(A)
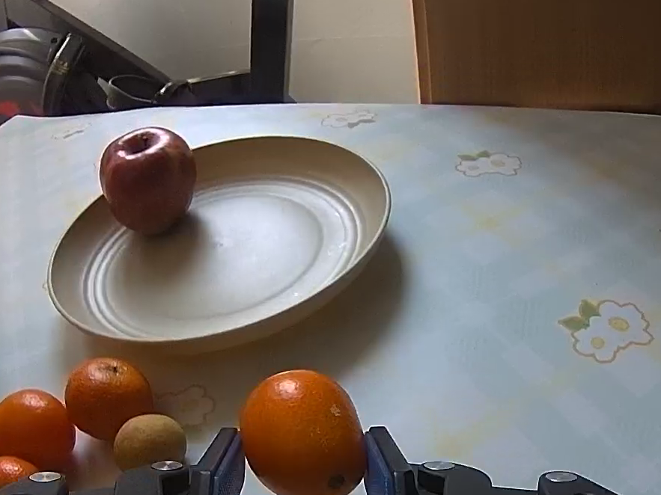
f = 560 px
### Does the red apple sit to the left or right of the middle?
left

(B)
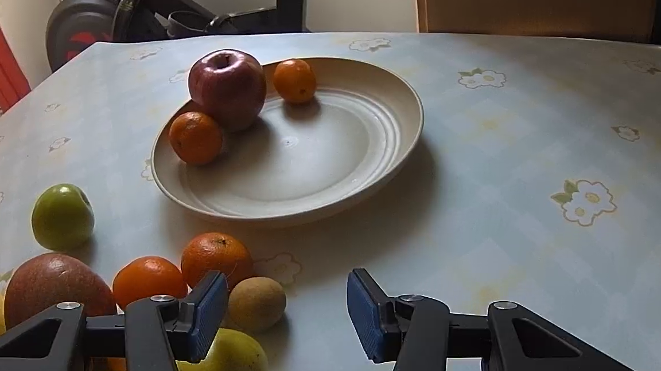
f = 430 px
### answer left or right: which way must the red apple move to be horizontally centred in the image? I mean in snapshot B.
right

